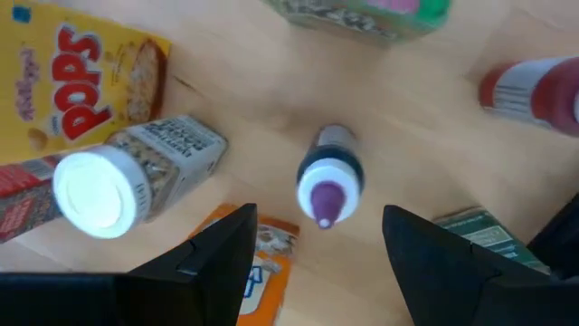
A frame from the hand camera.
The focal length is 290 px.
Prompt: Measuring the gap starting at the sesame seasoning jar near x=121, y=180 and ending at the gripper, which direction would the ruler point, from the camera's view, right or left?
Response: right

Prompt: Rotate the picture 90 degrees clockwise. Does the purple-capped bottle near x=330, y=172 end up below or above the sesame seasoning jar?
Response: below

